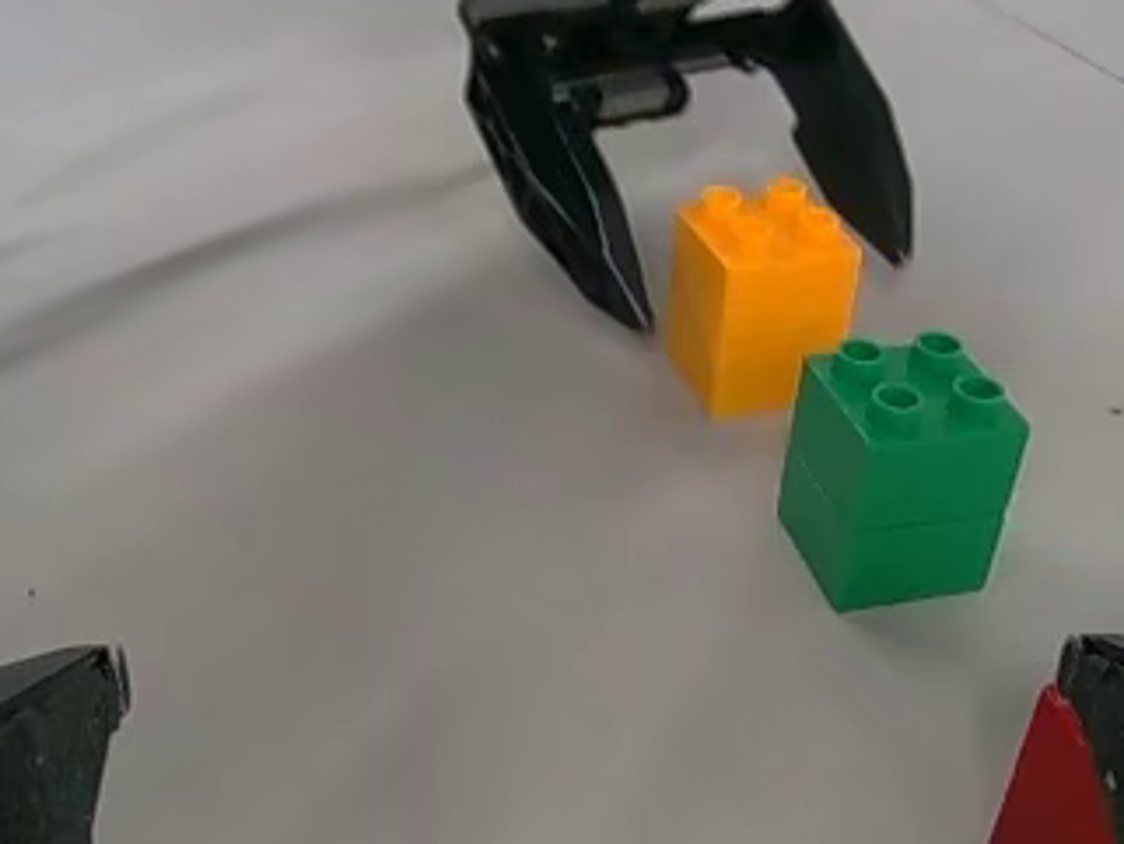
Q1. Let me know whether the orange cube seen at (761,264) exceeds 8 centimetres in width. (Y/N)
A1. N

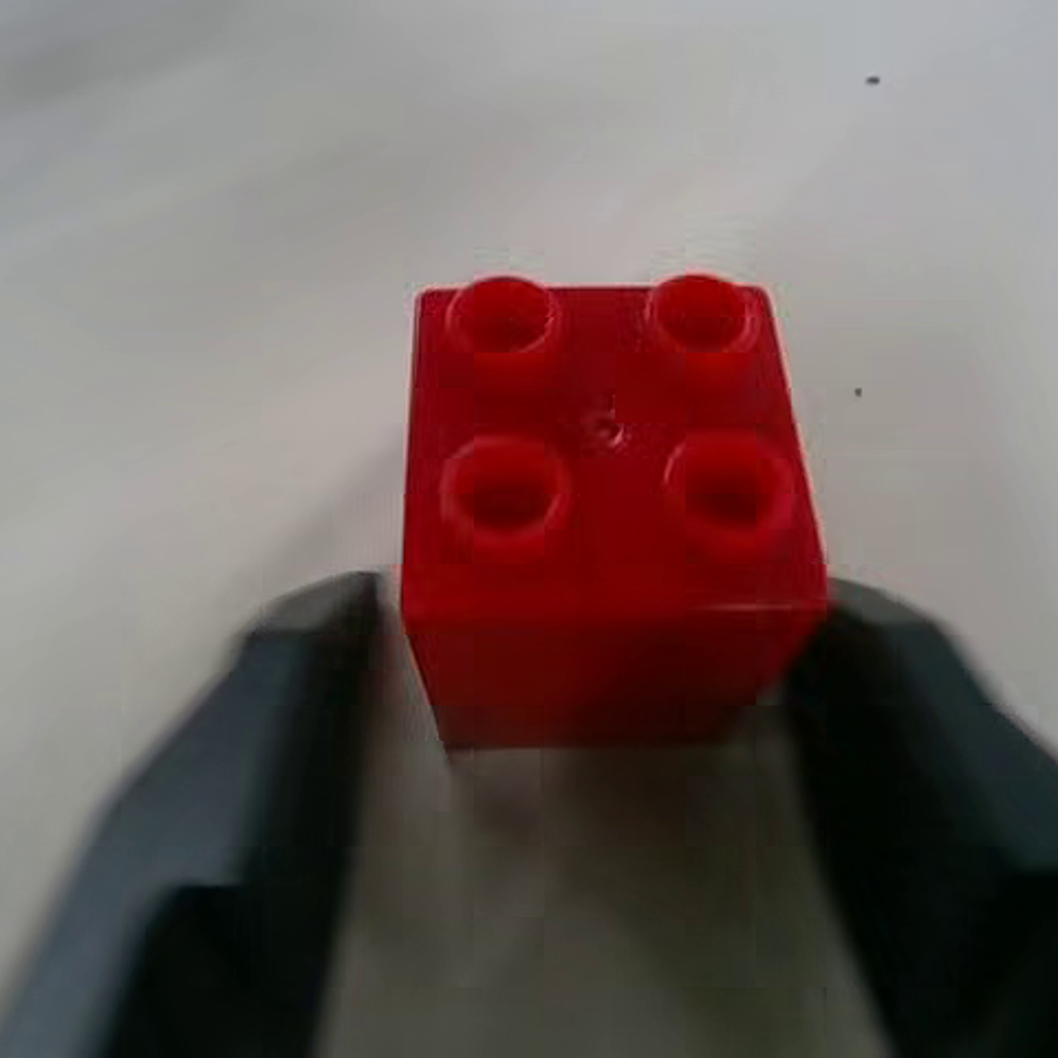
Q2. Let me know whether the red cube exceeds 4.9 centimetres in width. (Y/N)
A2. N

